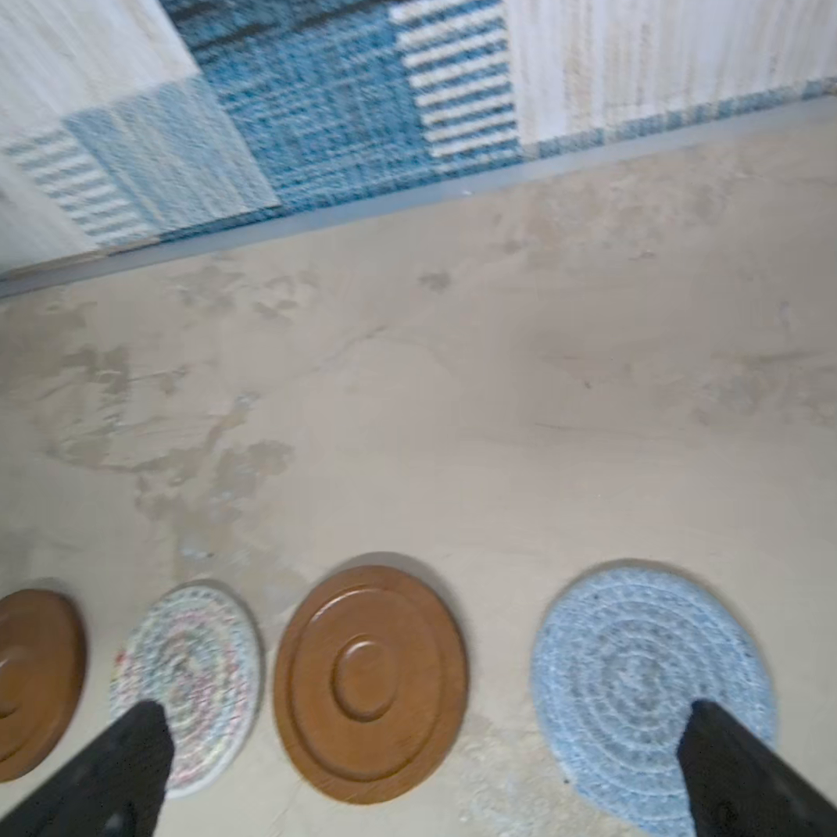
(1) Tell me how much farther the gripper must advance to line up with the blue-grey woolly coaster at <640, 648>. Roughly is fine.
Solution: 5 inches
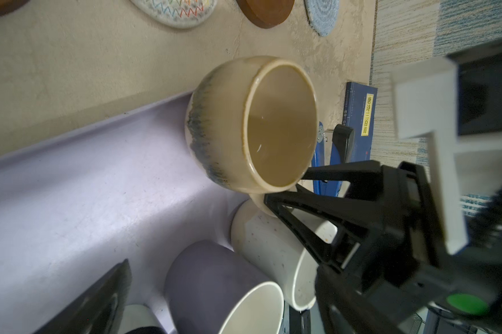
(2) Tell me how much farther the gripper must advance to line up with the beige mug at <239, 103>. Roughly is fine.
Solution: 2 inches
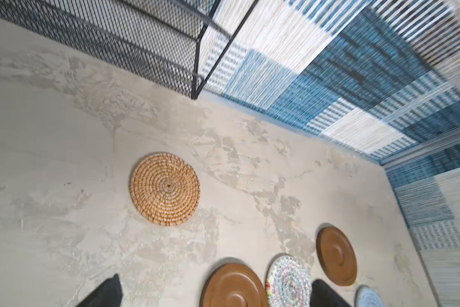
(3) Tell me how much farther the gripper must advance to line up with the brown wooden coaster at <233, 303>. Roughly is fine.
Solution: 5 inches
